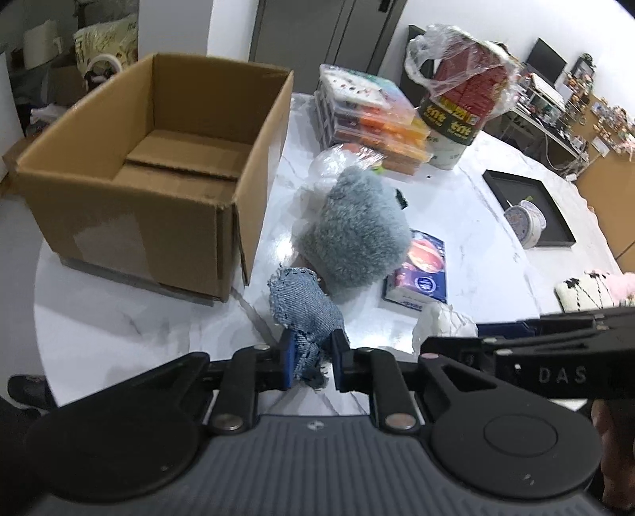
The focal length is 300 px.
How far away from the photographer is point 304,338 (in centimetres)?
14.8

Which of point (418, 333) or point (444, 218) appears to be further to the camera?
point (444, 218)

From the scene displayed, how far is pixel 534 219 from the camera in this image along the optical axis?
72.0 cm

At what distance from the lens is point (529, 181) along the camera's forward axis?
104.7cm

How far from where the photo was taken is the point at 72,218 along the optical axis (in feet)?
0.433

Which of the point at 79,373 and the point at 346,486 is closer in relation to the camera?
the point at 346,486

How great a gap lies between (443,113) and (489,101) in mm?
72

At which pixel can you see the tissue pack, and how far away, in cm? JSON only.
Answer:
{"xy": [420, 274], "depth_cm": 23.3}

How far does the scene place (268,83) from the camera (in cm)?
24.8

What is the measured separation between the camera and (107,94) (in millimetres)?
172

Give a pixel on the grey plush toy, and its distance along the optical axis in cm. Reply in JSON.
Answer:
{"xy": [357, 234], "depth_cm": 17.9}

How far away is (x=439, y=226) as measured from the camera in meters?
0.317

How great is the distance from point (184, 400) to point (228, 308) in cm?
13.7

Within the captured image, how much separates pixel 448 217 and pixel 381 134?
0.424ft

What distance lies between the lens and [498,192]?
36.45 inches

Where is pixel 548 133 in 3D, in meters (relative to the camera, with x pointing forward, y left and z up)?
(1.257, -1.459, 0.823)

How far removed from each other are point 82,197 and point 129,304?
3.57 inches

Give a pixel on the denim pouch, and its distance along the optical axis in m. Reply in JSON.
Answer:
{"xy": [303, 312], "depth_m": 0.153}

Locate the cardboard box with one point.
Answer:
(158,189)

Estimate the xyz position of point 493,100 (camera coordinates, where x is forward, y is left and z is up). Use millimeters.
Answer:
(299, -244, 225)

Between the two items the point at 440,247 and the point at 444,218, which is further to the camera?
the point at 444,218
